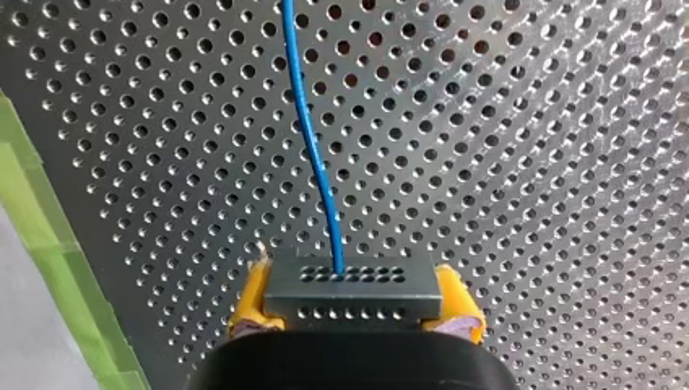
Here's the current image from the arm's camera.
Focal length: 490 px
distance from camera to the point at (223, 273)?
14.6 in
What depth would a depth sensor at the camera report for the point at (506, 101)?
12.2 in
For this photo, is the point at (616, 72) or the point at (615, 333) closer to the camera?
the point at (616, 72)
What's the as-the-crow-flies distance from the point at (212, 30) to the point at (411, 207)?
6.8 in
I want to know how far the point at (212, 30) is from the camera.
11.4 in
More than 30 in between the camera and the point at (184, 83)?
no
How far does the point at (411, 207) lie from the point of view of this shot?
13.5 in
